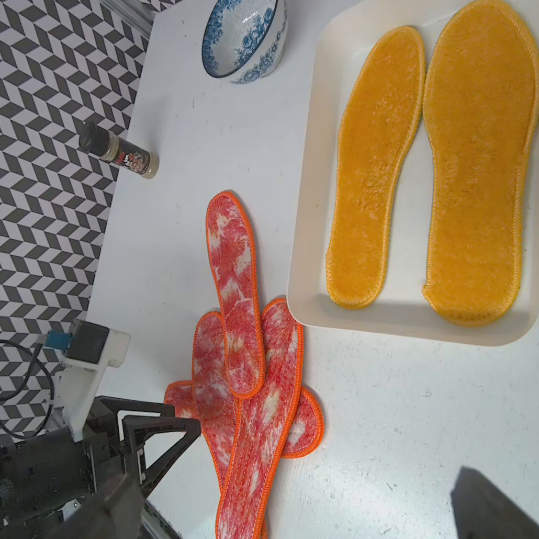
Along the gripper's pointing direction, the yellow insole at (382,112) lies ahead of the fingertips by 0.280 m.
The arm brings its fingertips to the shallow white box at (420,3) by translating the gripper 0.126 m right, 0.154 m up and 0.303 m forward.
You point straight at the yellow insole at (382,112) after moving 0.099 m right and 0.076 m up.
